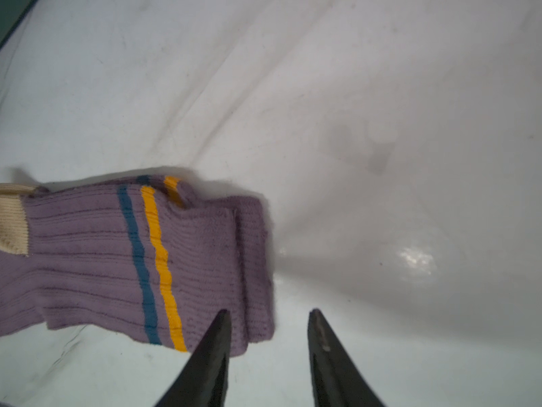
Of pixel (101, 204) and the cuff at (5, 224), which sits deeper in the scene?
the cuff at (5, 224)
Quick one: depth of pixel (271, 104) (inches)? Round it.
about 3 inches
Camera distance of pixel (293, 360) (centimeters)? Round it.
about 12 centimeters
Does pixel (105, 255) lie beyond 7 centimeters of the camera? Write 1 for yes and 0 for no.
1
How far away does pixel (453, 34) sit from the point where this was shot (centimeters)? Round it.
about 7 centimeters
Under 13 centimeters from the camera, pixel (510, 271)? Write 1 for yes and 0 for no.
1
